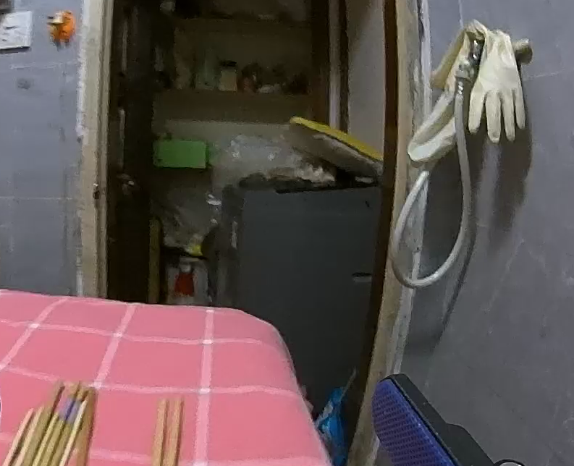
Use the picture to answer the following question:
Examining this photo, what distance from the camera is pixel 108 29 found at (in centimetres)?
84.9

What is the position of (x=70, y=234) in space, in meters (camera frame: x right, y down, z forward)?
(-0.462, 0.002, 0.876)

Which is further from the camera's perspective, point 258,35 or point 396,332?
point 258,35

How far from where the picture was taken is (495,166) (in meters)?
0.837

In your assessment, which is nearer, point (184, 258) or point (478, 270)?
point (478, 270)

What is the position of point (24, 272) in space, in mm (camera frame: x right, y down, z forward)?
(-581, 87, 866)

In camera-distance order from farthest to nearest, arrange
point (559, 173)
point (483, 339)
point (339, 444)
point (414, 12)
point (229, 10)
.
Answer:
point (229, 10)
point (339, 444)
point (414, 12)
point (483, 339)
point (559, 173)

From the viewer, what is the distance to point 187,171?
2.101 m

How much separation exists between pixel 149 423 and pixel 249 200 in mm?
977

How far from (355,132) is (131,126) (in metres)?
0.940

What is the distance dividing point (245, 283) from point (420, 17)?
0.878m

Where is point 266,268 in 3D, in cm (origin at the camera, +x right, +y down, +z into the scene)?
(-6.2, 10.3, 131.6)

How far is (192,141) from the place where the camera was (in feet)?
7.049

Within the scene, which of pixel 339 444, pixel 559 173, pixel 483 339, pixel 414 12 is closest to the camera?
pixel 559 173

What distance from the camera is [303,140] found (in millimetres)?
1372

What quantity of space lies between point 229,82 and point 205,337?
6.023ft

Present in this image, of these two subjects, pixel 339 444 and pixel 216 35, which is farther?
pixel 216 35

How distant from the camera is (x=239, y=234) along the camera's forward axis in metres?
1.322

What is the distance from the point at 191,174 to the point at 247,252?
94.7 centimetres

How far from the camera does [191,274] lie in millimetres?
1898

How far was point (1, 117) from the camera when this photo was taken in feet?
2.616

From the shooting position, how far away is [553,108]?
2.124 ft

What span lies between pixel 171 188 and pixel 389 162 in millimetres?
1326
